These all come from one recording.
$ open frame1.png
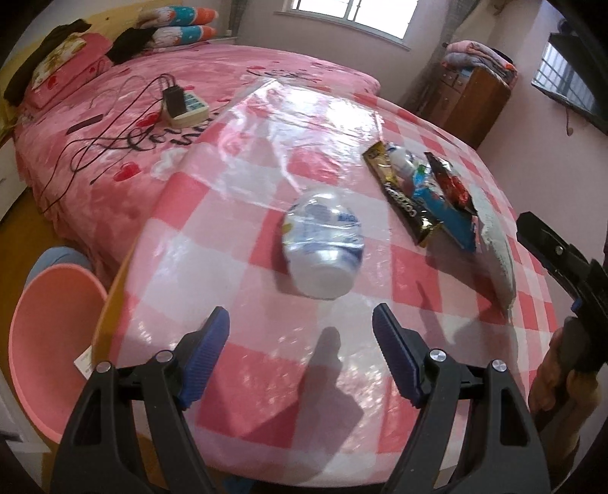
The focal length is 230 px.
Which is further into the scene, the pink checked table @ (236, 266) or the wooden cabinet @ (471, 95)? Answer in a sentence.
Depth comparison of the pink checked table @ (236, 266) and the wooden cabinet @ (471, 95): the farther is the wooden cabinet.
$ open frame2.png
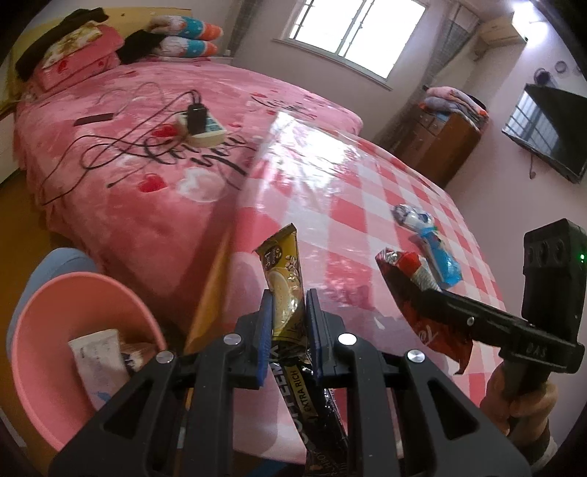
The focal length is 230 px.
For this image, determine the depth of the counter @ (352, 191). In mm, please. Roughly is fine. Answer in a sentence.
The counter @ (352, 191) appears at a camera distance of 342 millimeters.
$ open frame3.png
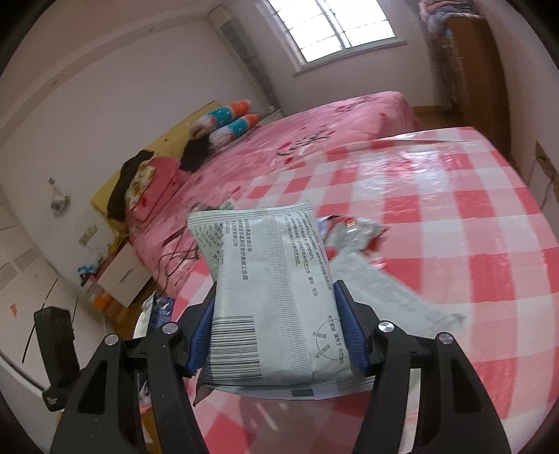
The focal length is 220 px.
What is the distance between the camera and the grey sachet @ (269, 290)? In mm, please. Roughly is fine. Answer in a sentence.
The grey sachet @ (269, 290) is at a depth of 106 millimeters.
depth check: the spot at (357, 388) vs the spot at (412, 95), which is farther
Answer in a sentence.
Looking at the spot at (357, 388) and the spot at (412, 95), the one further back is the spot at (412, 95).
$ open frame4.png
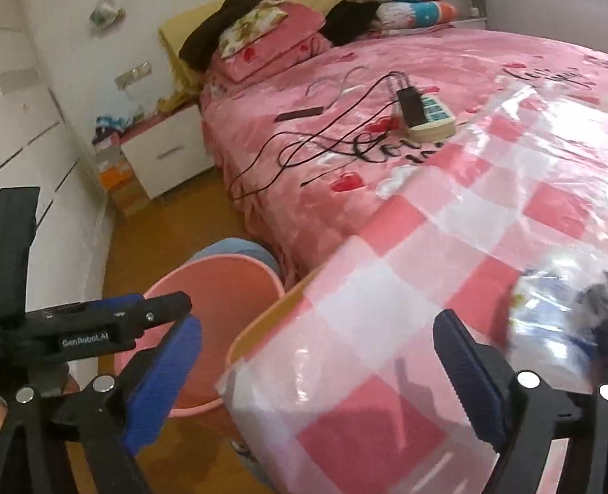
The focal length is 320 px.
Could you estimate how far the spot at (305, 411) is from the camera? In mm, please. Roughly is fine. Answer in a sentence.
The spot at (305, 411) appears at a camera distance of 157 millimeters.
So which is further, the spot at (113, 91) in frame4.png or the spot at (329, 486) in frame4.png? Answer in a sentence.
Seen from the camera, of the spot at (113, 91) in frame4.png and the spot at (329, 486) in frame4.png the further one is the spot at (113, 91) in frame4.png.
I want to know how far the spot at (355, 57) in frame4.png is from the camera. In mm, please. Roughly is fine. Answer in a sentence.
Measured from the camera, the spot at (355, 57) in frame4.png is 1281 millimeters away.
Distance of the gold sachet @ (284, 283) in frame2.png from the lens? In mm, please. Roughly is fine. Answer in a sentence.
Seen from the camera, the gold sachet @ (284, 283) in frame2.png lies at a depth of 117 millimeters.
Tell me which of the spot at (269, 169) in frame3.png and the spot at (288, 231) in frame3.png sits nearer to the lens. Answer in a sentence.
Of the two, the spot at (269, 169) in frame3.png and the spot at (288, 231) in frame3.png, the one nearest the camera is the spot at (288, 231) in frame3.png.
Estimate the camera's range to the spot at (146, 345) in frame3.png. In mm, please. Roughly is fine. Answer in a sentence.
The depth of the spot at (146, 345) in frame3.png is 64 millimeters.
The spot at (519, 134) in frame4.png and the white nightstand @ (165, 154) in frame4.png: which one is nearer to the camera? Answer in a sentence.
The spot at (519, 134) in frame4.png and the white nightstand @ (165, 154) in frame4.png differ in depth, and the closer of them is the spot at (519, 134) in frame4.png.
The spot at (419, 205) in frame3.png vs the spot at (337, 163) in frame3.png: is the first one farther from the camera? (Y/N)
N
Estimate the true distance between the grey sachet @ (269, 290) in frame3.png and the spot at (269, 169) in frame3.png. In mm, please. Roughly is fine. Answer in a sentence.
From the grey sachet @ (269, 290) in frame3.png to the spot at (269, 169) in frame3.png it is 857 millimeters.
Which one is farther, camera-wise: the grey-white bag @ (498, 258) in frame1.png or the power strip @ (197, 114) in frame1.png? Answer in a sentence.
In terms of distance to the camera, between the grey-white bag @ (498, 258) in frame1.png and the power strip @ (197, 114) in frame1.png the larger belongs to the power strip.
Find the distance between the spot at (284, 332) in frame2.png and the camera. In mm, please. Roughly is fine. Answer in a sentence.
The depth at the spot at (284, 332) in frame2.png is 101 millimeters.
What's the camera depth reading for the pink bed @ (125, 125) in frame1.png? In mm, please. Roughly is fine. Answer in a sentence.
From where the picture was taken, the pink bed @ (125, 125) in frame1.png is about 406 millimeters away.
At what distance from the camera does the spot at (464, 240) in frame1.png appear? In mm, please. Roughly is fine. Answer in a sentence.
Measured from the camera, the spot at (464, 240) in frame1.png is 206 millimeters away.
